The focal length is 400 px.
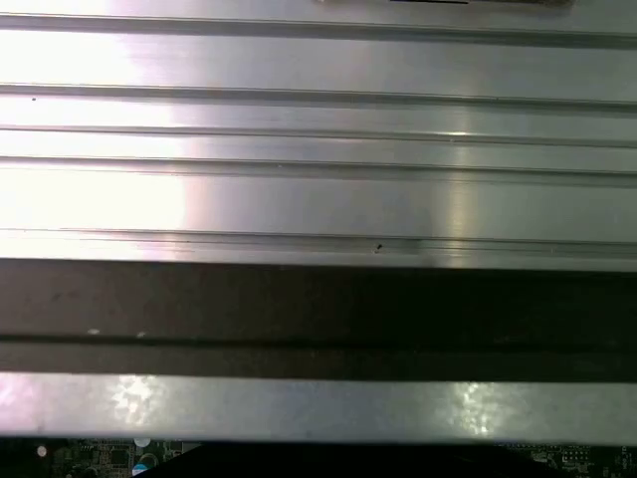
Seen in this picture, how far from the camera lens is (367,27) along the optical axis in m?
0.209

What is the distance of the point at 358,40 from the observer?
0.688ft

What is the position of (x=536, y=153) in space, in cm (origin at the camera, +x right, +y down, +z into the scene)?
(11.7, -4.8, 20.8)

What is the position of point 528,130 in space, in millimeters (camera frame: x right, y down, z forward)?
(112, -60, 208)

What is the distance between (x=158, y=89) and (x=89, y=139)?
4.6cm

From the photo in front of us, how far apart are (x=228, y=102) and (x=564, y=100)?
0.179 metres

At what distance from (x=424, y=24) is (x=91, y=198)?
0.663 ft

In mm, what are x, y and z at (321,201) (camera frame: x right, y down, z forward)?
(3, -23, 212)

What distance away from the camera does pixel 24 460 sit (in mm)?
178

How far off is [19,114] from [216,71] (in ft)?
0.353

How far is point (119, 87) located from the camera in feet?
0.684

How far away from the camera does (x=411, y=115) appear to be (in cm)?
20.9

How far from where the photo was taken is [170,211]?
21.1cm

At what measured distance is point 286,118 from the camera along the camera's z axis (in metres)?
0.210

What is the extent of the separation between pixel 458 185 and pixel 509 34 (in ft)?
0.287

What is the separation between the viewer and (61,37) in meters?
0.209

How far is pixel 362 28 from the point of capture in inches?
8.29

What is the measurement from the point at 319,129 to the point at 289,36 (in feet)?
0.173
